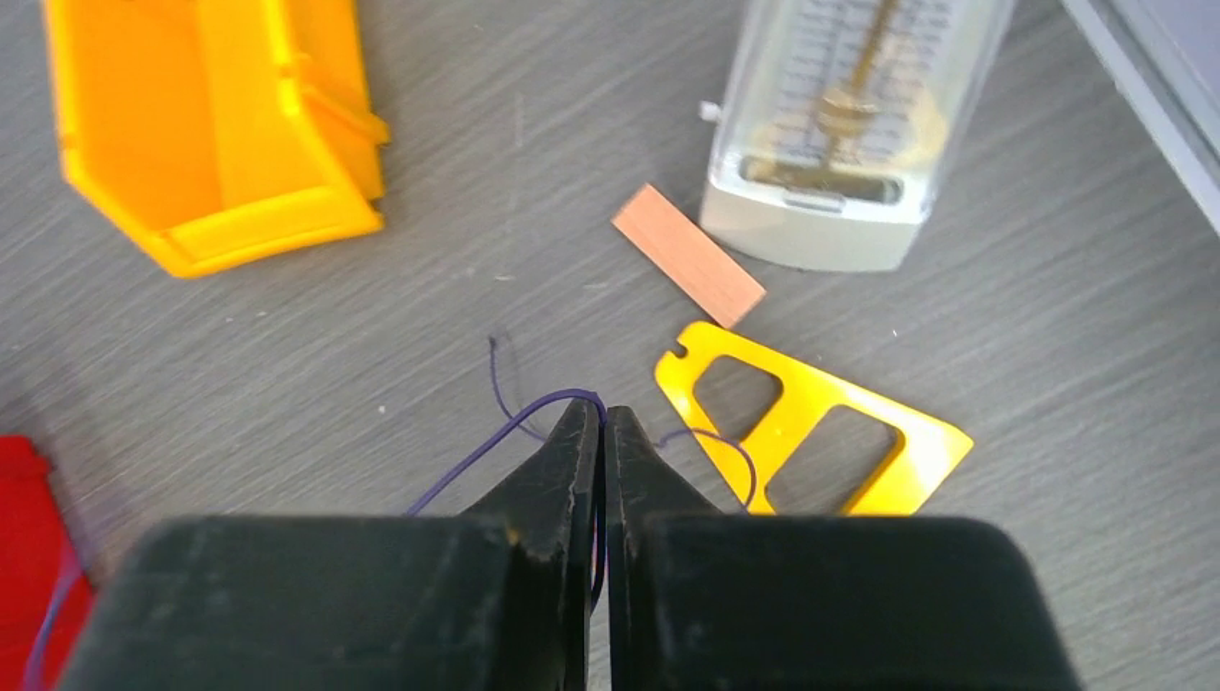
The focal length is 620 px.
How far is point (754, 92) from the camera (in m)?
0.19
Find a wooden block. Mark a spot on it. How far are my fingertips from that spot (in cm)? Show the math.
Where the fingertips would meet: at (600, 418), depth ≈ 14.9 cm
Wooden block: at (692, 259), depth ≈ 28.5 cm
Forward = object depth − fingertip depth = 28.5 − 14.9 = 13.6 cm
Right of the fingertips ≈ 3.9 cm
Down from the fingertips ≈ -5.7 cm
Straight-line distance = √(forward² + right² + down²) = √(13.6² + 3.9² + (-5.7)²) = 15.3 cm
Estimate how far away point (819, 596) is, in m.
0.03
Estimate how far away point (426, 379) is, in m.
0.32
